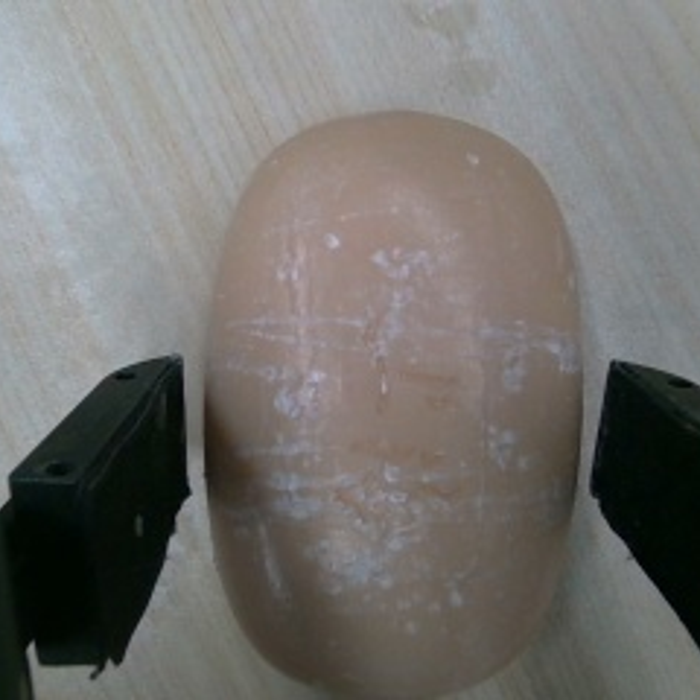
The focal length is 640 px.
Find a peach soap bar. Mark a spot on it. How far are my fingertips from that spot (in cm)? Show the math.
Where the fingertips would meet: at (378, 398), depth ≈ 11.2 cm
Peach soap bar: at (389, 395), depth ≈ 7.6 cm
Forward = object depth - fingertip depth = 7.6 - 11.2 = -3.6 cm
Right of the fingertips ≈ -0.2 cm
Down from the fingertips ≈ -0.3 cm
Distance = √(forward² + right² + down²) = √((-3.6)² + (-0.2)² + (-0.3)²) = 3.6 cm
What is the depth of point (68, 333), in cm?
11.3
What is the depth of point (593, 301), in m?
0.114
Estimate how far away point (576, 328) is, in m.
0.082
